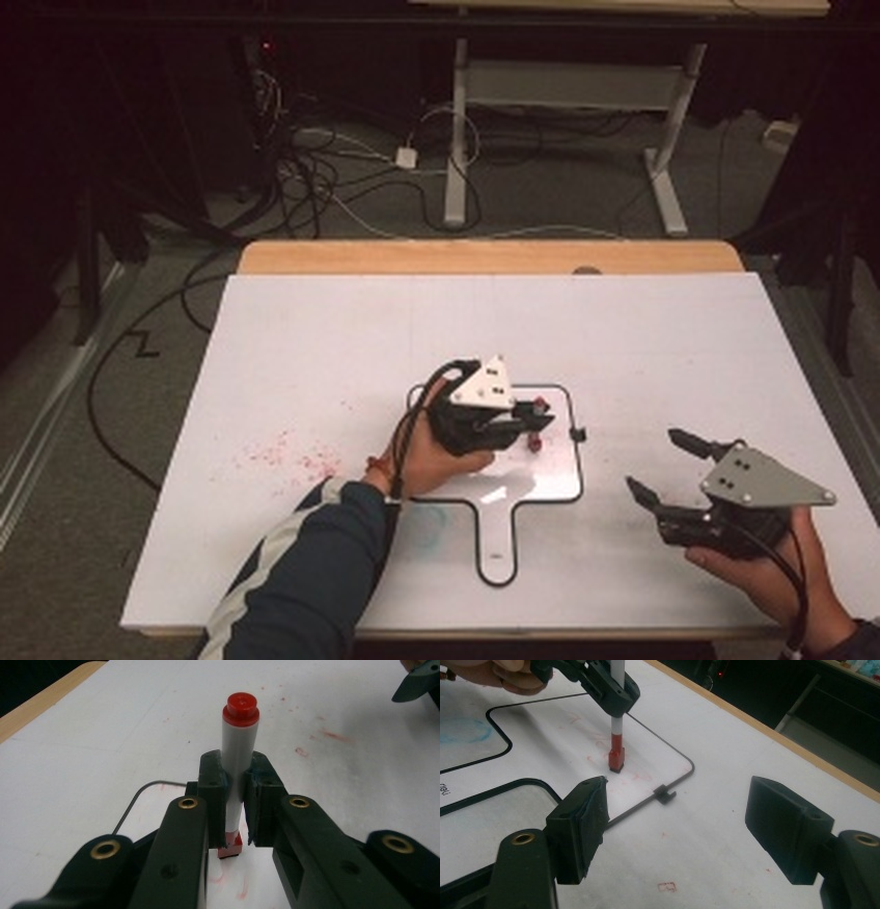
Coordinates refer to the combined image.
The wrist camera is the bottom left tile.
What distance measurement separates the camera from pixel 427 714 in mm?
255

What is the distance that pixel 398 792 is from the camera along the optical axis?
0.614 feet

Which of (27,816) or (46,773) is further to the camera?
(46,773)

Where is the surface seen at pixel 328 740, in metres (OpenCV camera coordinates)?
(0.114, -0.047, 0.236)

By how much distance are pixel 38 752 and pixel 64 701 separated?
11.5 cm

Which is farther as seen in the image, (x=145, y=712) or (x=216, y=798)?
(x=145, y=712)

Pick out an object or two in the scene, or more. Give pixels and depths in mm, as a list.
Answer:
- red dry-erase marker (237,764): 72 mm

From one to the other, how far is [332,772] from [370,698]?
0.511 feet

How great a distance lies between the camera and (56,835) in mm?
180

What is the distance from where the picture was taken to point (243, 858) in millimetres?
155

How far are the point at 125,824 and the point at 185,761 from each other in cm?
8.3

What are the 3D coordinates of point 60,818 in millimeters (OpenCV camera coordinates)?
(-137, 29, 192)

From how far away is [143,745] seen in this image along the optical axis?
24.9 centimetres

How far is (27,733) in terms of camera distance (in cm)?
28.1

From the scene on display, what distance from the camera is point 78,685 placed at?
0.40 meters

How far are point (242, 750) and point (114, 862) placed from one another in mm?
45

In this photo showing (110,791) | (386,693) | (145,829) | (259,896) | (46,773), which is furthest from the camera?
(386,693)

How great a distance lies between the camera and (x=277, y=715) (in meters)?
0.27
